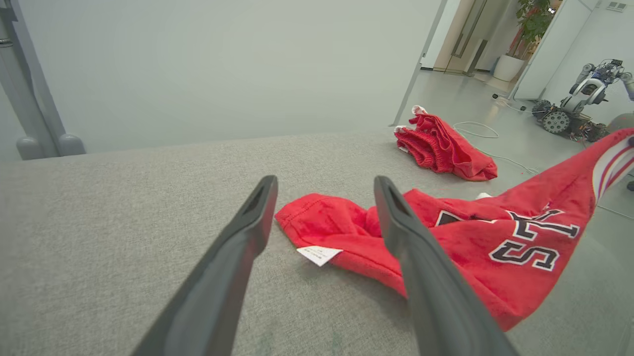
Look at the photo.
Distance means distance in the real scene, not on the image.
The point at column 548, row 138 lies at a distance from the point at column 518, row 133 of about 0.3 m.
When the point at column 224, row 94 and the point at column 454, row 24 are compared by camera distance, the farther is the point at column 454, row 24.
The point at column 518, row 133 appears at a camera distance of 1.9 m.
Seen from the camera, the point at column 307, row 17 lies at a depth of 0.5 m.
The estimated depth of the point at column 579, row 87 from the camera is 1.8 m.
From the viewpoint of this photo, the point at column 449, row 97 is 2.5 m away.
